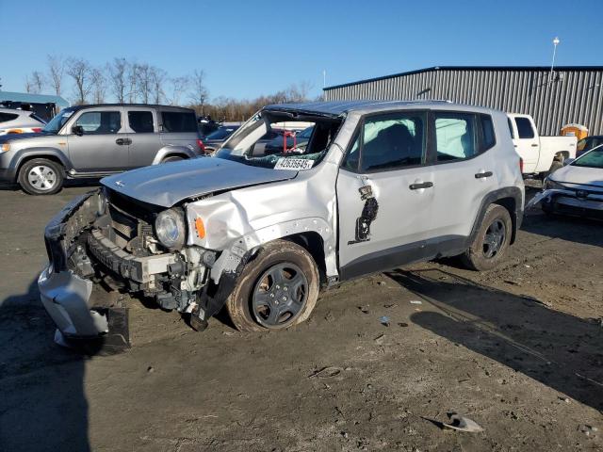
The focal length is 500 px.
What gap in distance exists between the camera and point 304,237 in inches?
165

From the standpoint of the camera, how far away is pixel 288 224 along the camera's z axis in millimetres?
3928

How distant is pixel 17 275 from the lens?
5477mm

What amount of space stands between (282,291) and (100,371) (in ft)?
4.81

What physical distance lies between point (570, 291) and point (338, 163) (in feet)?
10.3

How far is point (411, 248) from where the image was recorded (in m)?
4.87

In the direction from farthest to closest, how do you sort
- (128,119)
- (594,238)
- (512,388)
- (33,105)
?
(33,105) → (128,119) → (594,238) → (512,388)

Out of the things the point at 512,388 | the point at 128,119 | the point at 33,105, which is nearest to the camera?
the point at 512,388

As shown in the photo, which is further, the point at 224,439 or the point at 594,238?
the point at 594,238

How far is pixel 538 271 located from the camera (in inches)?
240

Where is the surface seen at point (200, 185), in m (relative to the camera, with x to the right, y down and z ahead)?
(-0.77, -0.31, 3.81)

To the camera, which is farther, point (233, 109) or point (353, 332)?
point (233, 109)

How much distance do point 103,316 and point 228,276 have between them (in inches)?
37.6

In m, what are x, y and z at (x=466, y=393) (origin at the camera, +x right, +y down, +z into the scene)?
(1.10, 1.11, 3.34)

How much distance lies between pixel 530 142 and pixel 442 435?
39.9 feet

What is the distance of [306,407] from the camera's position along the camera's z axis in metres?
3.15

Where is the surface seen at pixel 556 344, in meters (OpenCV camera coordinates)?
(2.09, 0.97, 4.12)

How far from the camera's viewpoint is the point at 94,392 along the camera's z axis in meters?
3.28

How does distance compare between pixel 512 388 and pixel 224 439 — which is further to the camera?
pixel 512 388

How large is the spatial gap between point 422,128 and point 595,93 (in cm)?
2198

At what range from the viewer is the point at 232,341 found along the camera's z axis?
4.03 meters

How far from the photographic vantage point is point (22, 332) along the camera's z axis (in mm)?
4094

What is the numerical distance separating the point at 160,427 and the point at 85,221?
207cm
